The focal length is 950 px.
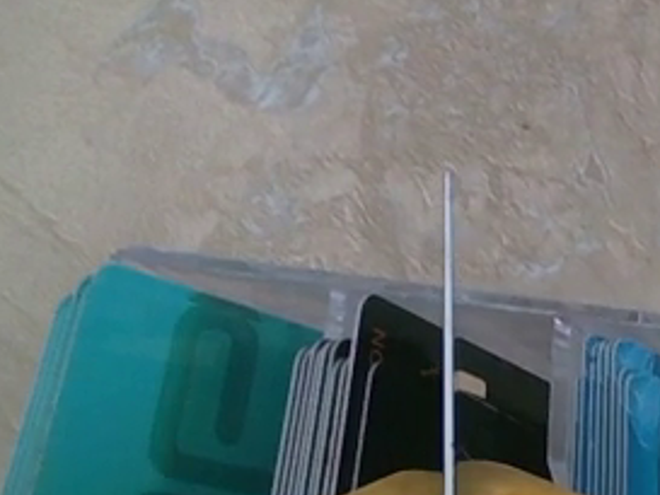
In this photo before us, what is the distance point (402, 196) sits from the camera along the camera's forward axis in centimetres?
20.9

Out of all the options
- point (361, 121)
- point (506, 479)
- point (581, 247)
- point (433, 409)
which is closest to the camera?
point (506, 479)

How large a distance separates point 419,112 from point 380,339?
9.7 centimetres

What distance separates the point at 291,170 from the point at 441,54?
0.149ft

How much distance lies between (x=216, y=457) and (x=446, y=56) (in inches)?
4.79

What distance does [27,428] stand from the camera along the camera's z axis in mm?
128

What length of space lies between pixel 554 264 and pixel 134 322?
9.6 centimetres

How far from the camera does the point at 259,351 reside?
5.67 inches

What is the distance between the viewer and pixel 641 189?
198 millimetres

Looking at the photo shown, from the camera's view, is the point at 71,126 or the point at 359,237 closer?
the point at 359,237

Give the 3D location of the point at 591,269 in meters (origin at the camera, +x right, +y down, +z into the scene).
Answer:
(0.055, 0.005, 0.194)

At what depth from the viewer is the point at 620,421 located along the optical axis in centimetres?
13.2

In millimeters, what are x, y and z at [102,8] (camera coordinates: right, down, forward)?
(-59, -62, 248)

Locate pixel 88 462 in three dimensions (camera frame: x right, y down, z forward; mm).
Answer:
(-30, 27, 127)

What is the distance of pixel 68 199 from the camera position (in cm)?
22.6

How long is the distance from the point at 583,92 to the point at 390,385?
10.9cm

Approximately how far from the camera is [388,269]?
0.668ft

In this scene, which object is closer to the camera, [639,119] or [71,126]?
[639,119]

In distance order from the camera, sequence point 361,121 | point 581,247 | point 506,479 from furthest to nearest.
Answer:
point 361,121
point 581,247
point 506,479

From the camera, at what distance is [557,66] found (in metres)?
0.215

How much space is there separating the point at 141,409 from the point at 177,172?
99mm

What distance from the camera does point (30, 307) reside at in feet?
0.711

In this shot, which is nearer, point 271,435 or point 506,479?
point 506,479
